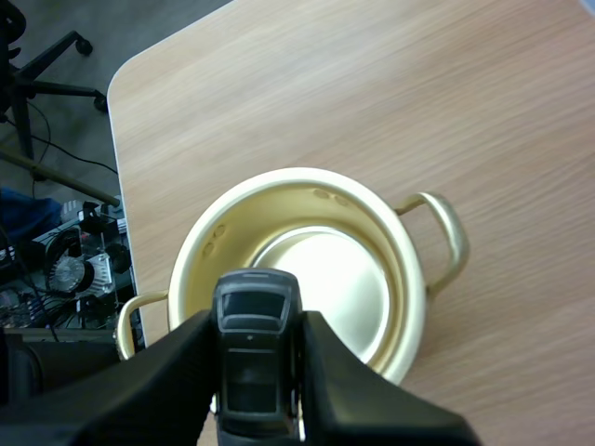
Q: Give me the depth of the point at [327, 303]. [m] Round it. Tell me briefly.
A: Roughly 0.28 metres.
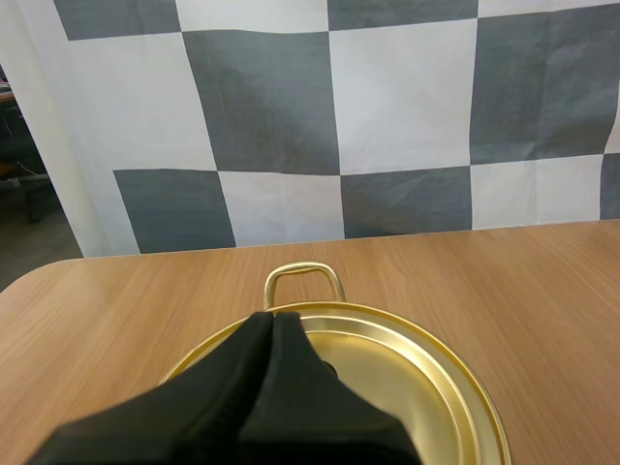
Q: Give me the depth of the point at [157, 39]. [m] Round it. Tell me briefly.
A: Roughly 0.41 metres.
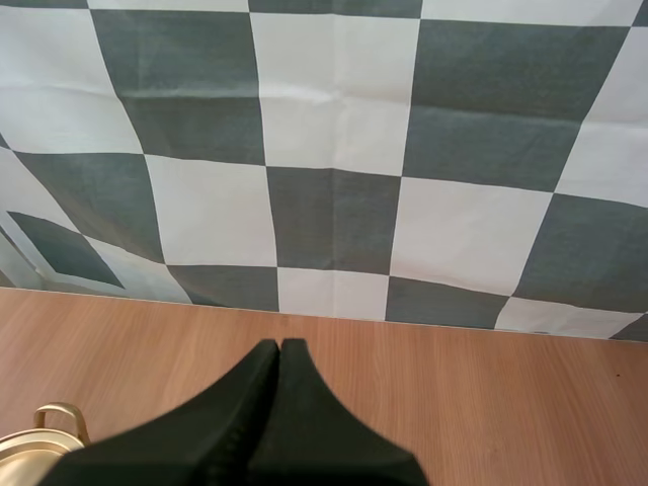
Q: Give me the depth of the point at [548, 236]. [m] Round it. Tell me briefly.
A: Roughly 0.43 metres.
